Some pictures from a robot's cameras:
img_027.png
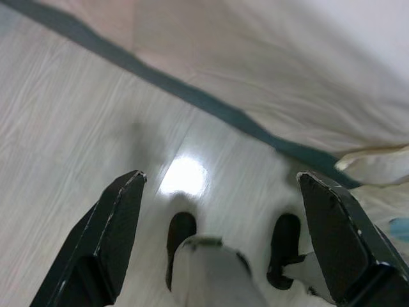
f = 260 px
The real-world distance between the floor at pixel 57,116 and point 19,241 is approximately 30.8 centimetres.
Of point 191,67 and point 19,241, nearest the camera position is point 191,67.
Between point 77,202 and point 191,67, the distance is 43.1 centimetres.
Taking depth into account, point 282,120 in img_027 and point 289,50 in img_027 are 15.7 centimetres apart.
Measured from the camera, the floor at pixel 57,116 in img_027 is 61.7 centimetres away.
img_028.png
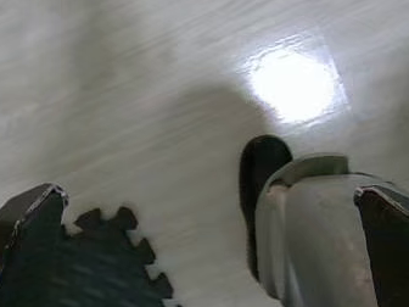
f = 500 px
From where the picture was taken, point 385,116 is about 62.2 centimetres away.
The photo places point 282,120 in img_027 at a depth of 42.7 centimetres.
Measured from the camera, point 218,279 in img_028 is 65.0 centimetres away.
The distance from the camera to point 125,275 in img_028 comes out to 62.8 centimetres.
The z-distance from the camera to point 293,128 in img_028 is 61.1 centimetres.
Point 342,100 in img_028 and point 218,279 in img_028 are 27.7 centimetres apart.
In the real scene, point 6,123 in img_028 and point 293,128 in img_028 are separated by 36.3 centimetres, point to point.
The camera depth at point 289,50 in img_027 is 28.7 centimetres.
